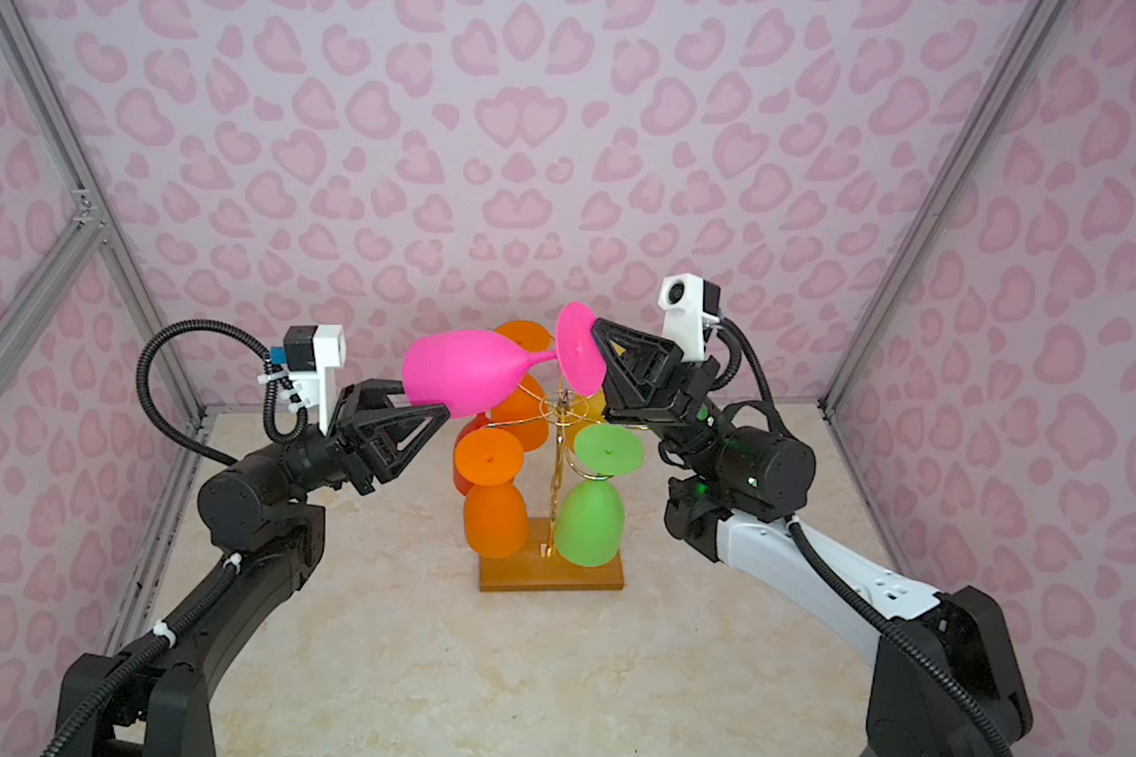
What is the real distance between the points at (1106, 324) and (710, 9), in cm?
57.0
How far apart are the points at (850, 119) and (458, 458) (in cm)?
69.9
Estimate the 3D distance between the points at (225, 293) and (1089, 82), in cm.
114.9
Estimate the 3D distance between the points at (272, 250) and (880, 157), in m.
0.880
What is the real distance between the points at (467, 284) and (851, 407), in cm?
74.2
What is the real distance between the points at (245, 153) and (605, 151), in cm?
49.1
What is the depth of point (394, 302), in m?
1.100
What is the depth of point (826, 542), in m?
0.564
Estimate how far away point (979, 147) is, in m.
0.873
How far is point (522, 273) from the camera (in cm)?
105.9
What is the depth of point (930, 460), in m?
1.024
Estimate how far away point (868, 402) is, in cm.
117.1
